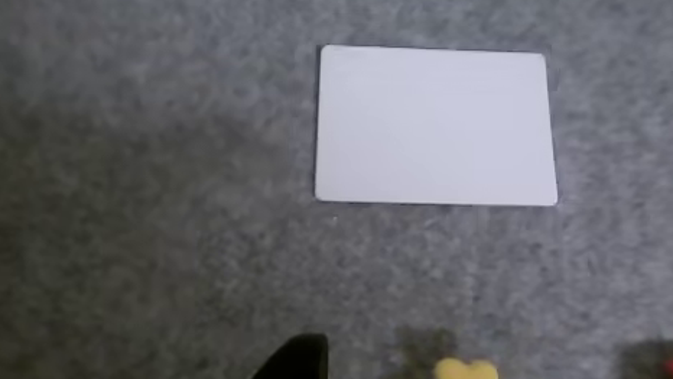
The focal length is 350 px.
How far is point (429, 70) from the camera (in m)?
0.207
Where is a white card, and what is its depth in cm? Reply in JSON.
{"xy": [419, 126], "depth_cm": 20.0}
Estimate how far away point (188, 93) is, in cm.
20.4
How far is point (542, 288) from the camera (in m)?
0.188
